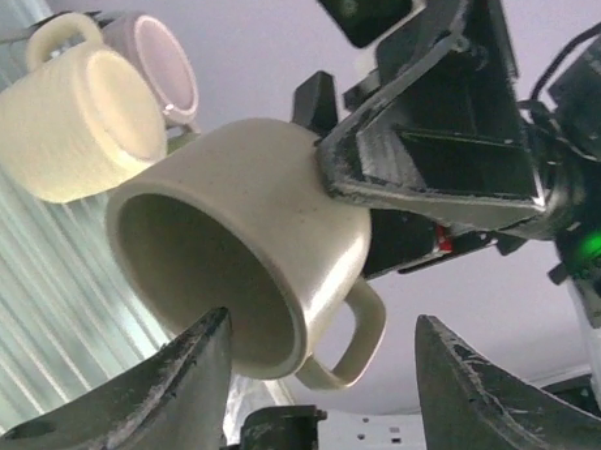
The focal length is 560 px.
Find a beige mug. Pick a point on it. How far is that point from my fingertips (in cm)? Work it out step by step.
Where the fingertips would meet: pixel (328, 326), depth: about 14.9 cm
Beige mug: pixel (198, 256), depth: about 16.3 cm
Forward = object depth - fingertip depth = 16.3 - 14.9 = 1.4 cm
Right of the fingertips: about -3.8 cm
Down from the fingertips: about -1.9 cm
Distance = sqrt(forward^2 + right^2 + down^2) = sqrt(1.4^2 + (-3.8)^2 + (-1.9)^2) = 4.5 cm
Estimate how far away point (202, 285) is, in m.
0.164
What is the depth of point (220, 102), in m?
0.670
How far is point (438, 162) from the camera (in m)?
0.175
